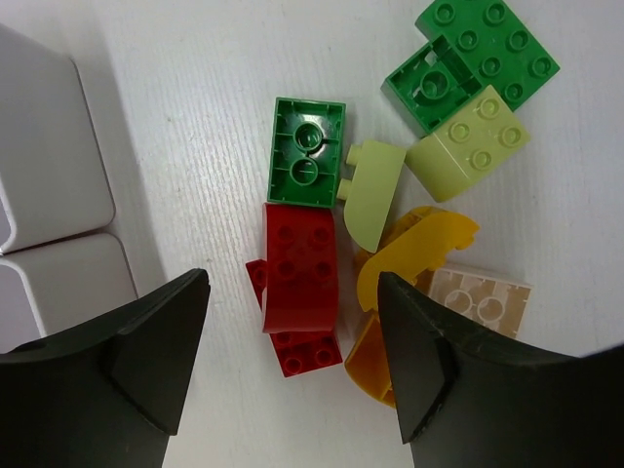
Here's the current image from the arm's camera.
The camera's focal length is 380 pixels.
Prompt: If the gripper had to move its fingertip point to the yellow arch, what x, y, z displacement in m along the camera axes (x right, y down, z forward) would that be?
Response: (0.057, -0.012, 0.021)

